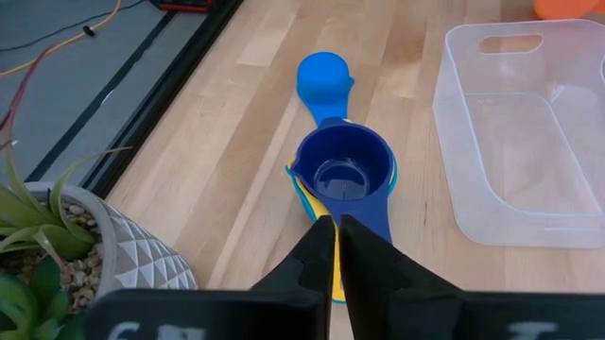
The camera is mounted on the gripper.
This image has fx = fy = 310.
(1) The green plant @ (34,301) - up or down from the gripper axis in the wrist image?
Solution: down
(2) How far across, left or right, is the green plant @ (34,301) from the jaws (centimeters)?
Solution: left 12.9 cm
(3) What's the distance to the green plant @ (34,301) from the camera position (centimeters)?
Solution: 13.3 cm
